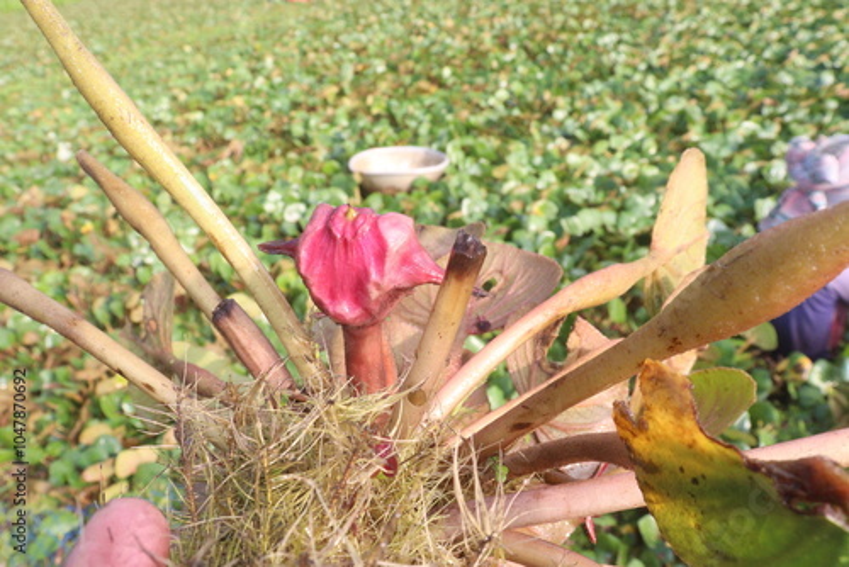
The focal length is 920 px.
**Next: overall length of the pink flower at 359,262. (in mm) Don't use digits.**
Thirty-nine millimetres.

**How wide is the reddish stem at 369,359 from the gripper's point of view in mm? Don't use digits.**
Eleven millimetres.

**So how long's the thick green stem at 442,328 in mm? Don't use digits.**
Forty-three millimetres.

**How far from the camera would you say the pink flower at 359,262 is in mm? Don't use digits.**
One hundred ninety-two millimetres.

